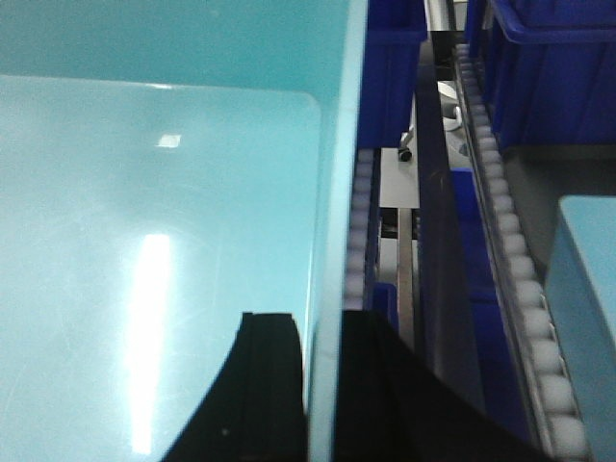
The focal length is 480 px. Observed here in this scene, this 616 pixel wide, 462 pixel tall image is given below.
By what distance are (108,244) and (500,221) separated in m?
0.458

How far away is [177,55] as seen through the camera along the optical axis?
21.2 centimetres

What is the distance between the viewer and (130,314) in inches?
7.85

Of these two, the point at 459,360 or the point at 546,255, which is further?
the point at 546,255

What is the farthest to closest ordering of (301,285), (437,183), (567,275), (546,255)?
(437,183) → (546,255) → (567,275) → (301,285)

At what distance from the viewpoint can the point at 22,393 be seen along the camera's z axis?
188mm

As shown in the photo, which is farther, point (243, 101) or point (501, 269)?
point (501, 269)

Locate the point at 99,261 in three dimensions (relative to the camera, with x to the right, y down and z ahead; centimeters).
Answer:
(-8.8, 1.9, 20.3)

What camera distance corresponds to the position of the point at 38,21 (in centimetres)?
20.6

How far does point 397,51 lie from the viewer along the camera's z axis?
0.592 m

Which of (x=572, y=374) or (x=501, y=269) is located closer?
(x=572, y=374)

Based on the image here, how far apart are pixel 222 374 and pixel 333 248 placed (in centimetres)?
3.4

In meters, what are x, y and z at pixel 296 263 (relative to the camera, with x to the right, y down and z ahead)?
(-0.004, 0.020, 0.199)

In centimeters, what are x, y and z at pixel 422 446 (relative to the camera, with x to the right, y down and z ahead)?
(1.6, 3.3, 6.8)

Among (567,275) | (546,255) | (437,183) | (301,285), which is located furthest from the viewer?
(437,183)

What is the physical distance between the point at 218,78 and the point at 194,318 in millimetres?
108

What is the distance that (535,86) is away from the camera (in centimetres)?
59.4

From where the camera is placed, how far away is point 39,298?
199 mm

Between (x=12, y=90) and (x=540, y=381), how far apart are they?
0.418m

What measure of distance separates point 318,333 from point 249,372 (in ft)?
0.051

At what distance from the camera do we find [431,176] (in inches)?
23.36

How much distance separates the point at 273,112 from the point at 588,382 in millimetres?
298

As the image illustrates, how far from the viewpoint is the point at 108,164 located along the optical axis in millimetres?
210
